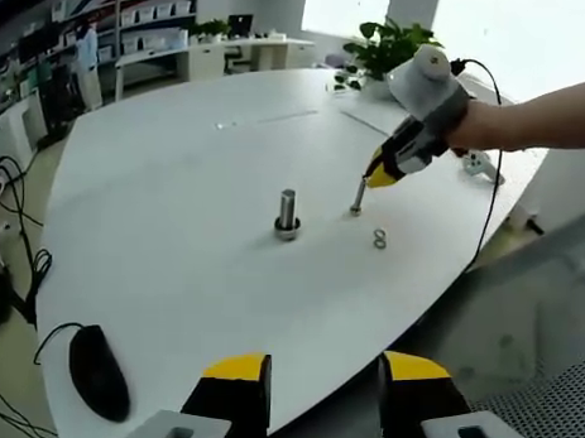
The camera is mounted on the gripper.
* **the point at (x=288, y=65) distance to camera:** 3.12 m
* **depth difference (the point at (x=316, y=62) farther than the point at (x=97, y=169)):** 3.00 m
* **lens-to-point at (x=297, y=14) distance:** 3.57 m
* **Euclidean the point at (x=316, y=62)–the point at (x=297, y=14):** 1.19 m
